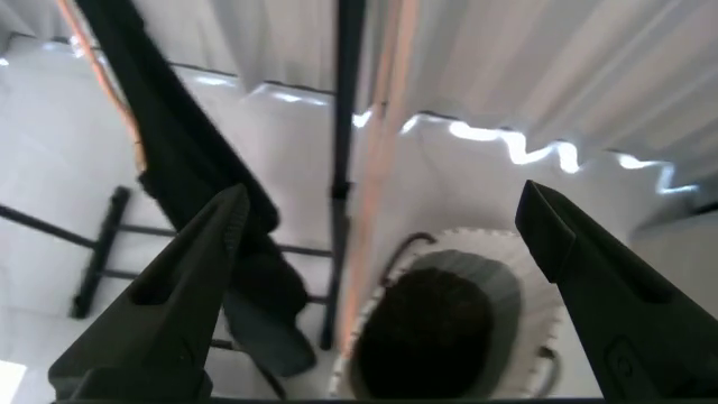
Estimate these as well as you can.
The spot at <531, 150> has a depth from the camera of 1.28 meters.
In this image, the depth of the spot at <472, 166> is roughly 1.27 meters.
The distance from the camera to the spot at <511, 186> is 1.26 meters.
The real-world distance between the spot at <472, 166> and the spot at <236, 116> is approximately 0.86 meters.
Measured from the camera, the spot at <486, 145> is 1.30 meters away.
